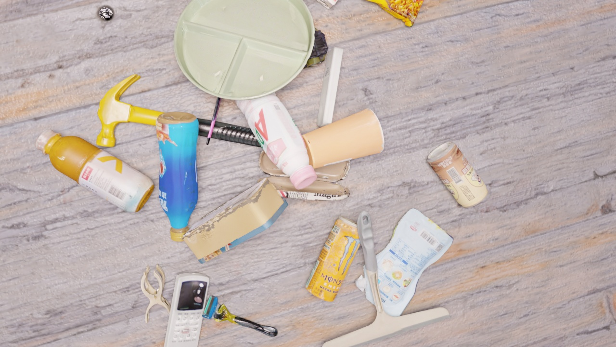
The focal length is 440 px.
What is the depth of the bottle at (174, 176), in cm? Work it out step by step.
Edge pixels: (177, 112), (176, 241)
Physical size parallel to the image plane ≈ 21.3 cm
Apparent size = √((177 - 176)² + (241 - 112)²) = 129 px
Depth = focal length · physical size / apparent size = 440 · 21.3 / 129 = 72.7 cm
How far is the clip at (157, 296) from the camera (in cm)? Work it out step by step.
Edge pixels: (158, 264), (145, 322)
Physical size parallel to the image plane ≈ 10.3 cm
Apparent size = √((158 - 145)² + (322 - 264)²) = 59 px
Depth = focal length · physical size / apparent size = 440 · 10.3 / 59 = 76.8 cm
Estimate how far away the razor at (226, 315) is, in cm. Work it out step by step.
Edge pixels: (204, 307), (277, 330)
Physical size parallel to the image plane ≈ 13.8 cm
Apparent size = √((277 - 204)² + (330 - 307)²) = 77 px
Depth = focal length · physical size / apparent size = 440 · 13.8 / 77 = 78.9 cm
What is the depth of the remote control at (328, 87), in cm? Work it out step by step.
Edge pixels: (335, 47), (324, 126)
Physical size parallel to the image plane ≈ 13.8 cm
Apparent size = √((335 - 324)² + (126 - 47)²) = 80 px
Depth = focal length · physical size / apparent size = 440 · 13.8 / 80 = 75.9 cm
